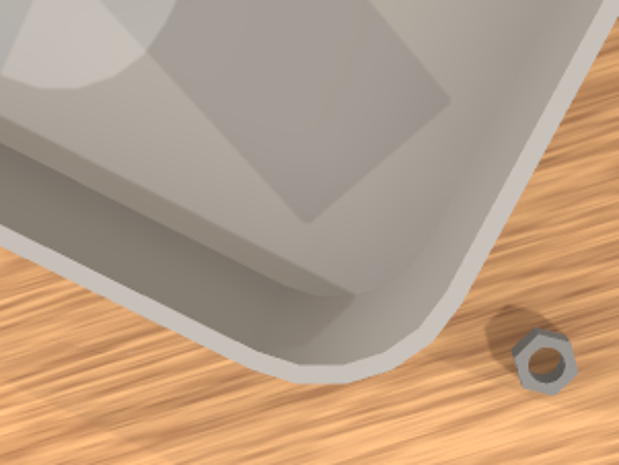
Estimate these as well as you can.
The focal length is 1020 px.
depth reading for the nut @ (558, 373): 0.282m.
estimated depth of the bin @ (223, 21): 0.275m.
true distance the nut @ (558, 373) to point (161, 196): 0.121m.
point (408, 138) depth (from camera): 0.276m.
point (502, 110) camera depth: 0.267m.
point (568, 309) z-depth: 0.284m.
